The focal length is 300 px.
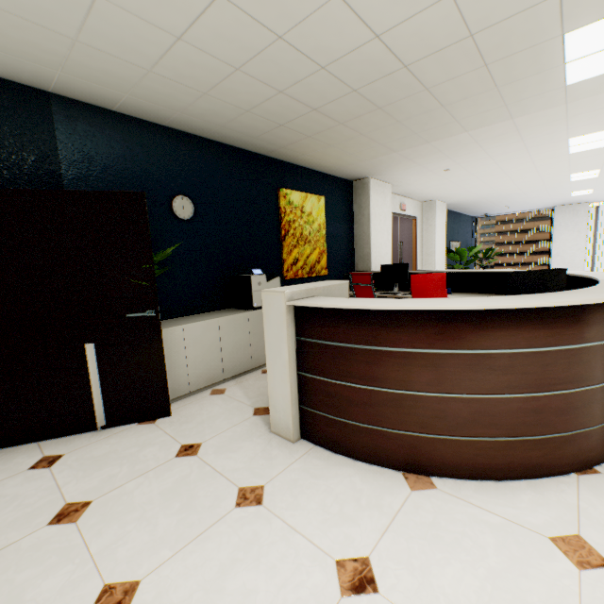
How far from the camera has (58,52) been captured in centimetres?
220

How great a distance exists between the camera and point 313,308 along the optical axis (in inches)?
85.1

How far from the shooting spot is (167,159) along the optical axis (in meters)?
3.48

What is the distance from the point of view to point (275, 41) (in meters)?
2.20

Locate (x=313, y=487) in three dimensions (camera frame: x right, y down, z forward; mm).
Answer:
(74, 1167, 1900)

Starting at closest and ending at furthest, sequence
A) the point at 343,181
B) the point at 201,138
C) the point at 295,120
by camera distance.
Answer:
the point at 295,120 → the point at 201,138 → the point at 343,181

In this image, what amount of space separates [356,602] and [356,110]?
393cm

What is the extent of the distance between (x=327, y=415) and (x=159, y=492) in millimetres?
1196

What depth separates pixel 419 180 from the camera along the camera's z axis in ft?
21.6

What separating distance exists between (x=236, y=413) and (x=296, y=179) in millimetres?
3880

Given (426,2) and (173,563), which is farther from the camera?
(426,2)

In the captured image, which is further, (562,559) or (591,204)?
(591,204)

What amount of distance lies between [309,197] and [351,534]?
15.8 feet

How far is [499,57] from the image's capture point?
8.22ft

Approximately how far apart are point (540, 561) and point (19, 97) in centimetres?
467

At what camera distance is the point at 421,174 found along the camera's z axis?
6.05m

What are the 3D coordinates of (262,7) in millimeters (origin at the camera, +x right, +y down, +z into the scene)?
(-246, -1853, 1897)

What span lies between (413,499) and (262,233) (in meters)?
3.81

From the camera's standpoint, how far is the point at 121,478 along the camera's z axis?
2074 millimetres

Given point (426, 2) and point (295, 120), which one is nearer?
point (426, 2)

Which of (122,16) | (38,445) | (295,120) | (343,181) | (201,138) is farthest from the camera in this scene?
(343,181)

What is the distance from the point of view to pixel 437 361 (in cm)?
183

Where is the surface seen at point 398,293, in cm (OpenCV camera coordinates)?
(176, -16, 549)
